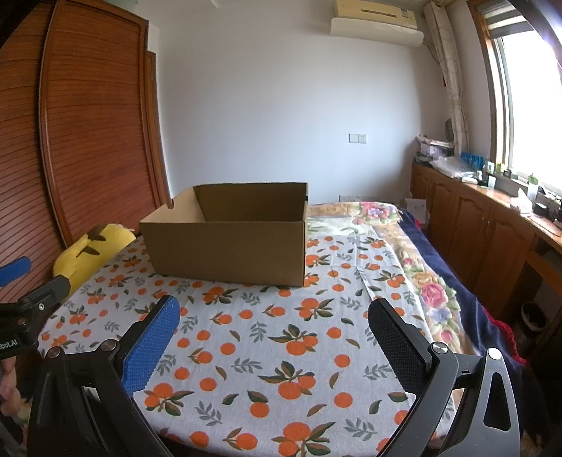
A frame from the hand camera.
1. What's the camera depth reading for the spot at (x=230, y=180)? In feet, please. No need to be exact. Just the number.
7
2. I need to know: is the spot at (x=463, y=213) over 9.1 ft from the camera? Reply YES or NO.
NO
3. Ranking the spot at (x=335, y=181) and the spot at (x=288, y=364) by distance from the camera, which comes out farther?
spot at (x=335, y=181)
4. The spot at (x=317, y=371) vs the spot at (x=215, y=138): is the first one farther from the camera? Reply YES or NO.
NO
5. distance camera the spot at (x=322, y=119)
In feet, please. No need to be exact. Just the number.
6
